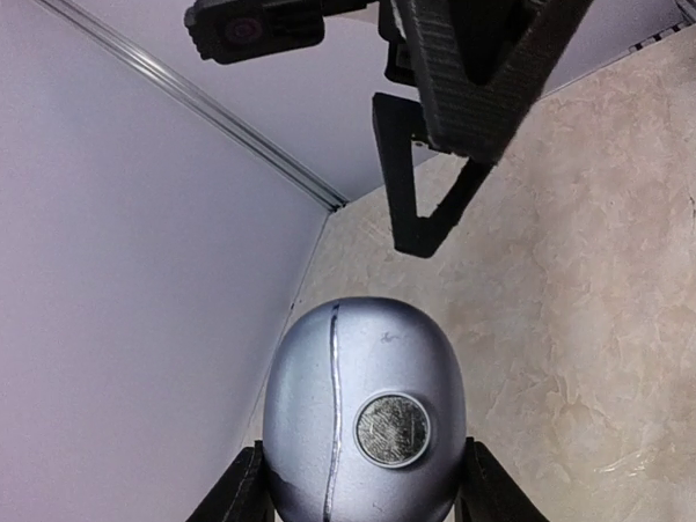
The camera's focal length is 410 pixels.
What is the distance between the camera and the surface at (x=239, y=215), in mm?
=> 735
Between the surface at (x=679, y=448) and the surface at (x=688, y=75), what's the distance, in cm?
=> 34.5
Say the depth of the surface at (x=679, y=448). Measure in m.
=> 0.165
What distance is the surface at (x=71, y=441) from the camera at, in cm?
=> 45.5
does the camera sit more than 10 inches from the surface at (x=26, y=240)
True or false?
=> True.
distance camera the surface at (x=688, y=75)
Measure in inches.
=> 10.8
